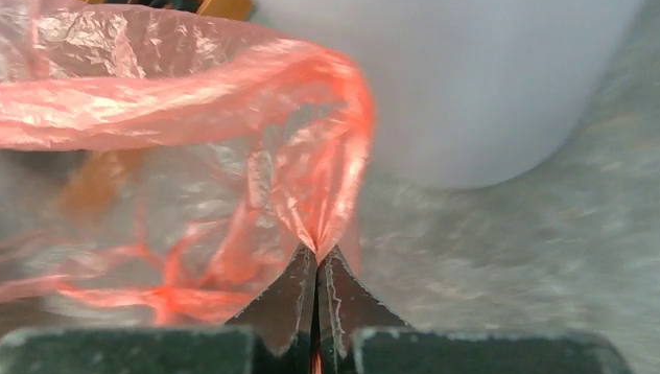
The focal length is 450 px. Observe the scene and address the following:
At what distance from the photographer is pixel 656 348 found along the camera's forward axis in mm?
272

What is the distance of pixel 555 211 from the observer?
319 mm

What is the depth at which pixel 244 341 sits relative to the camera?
3.5 centimetres

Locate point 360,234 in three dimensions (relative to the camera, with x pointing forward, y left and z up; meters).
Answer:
(0.357, -0.024, -0.038)

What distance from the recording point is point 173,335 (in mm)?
32

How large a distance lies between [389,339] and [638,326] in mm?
319

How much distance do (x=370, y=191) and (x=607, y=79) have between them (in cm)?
19.7

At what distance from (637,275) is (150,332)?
33.6 cm

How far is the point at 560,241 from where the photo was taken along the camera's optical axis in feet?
1.02

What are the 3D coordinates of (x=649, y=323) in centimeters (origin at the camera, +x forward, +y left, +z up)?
(27.8, -19.7, -8.4)

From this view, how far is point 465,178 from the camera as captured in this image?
1.042 feet

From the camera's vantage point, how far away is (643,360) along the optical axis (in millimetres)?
272

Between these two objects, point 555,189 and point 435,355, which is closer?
point 435,355

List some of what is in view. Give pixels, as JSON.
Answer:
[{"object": "film", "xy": [315, 251]}]

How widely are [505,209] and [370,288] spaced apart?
11.6 centimetres

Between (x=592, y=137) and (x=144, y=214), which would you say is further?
(x=144, y=214)

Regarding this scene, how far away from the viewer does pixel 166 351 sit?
3.2 centimetres

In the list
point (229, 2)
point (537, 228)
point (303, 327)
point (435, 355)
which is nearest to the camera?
point (435, 355)
